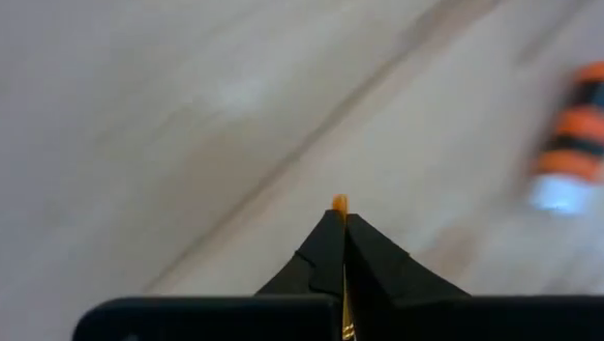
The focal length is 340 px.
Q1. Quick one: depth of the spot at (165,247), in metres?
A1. 0.131 m.

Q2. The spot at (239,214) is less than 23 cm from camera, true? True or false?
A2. True.

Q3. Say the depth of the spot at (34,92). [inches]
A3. 4.0 in.

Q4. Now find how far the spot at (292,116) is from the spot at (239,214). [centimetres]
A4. 4.6 cm.

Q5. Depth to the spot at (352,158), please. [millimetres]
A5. 156 mm.

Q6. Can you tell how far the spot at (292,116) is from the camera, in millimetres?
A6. 139 mm.

